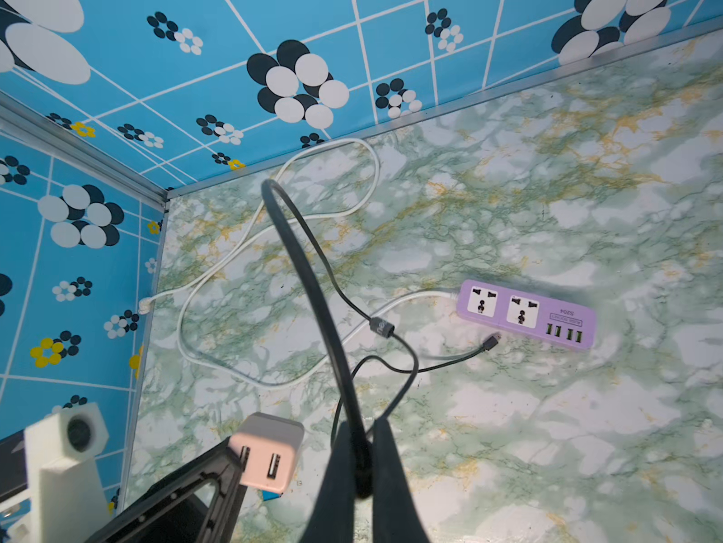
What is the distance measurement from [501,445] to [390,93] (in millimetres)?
546

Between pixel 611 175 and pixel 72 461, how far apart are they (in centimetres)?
62.9

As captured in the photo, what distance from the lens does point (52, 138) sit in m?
0.541

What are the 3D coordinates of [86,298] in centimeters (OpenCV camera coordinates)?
(-54.7, 4.9, 58.0)

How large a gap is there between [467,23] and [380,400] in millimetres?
540

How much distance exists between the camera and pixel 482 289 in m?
0.419

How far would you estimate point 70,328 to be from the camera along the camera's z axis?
21.66 inches

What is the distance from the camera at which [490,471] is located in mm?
388

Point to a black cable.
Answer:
(308, 282)

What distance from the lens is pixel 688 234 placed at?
1.287 feet

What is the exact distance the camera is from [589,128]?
0.464 metres

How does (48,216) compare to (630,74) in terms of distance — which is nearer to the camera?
(630,74)

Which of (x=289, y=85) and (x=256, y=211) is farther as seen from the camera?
(x=256, y=211)

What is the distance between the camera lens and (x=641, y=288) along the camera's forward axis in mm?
392

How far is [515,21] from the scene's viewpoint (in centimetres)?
45.9

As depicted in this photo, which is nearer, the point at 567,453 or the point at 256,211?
the point at 567,453

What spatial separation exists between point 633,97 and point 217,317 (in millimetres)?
764

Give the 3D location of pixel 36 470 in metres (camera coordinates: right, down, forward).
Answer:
(-0.182, 0.104, 0.165)
